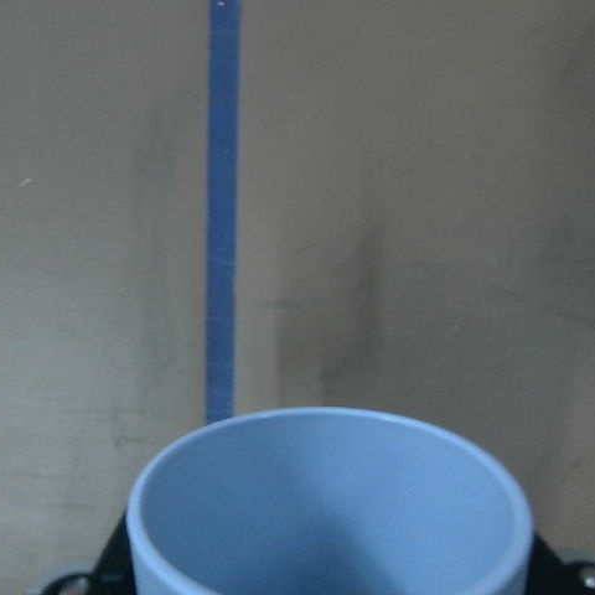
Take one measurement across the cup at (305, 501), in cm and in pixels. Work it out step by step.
Actual size ≈ 8.6 cm
Edge pixels: (129, 501), (526, 501)
Apparent size = 526 - 129 = 397 px
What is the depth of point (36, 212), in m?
0.195
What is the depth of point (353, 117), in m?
0.188
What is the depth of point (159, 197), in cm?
19.3
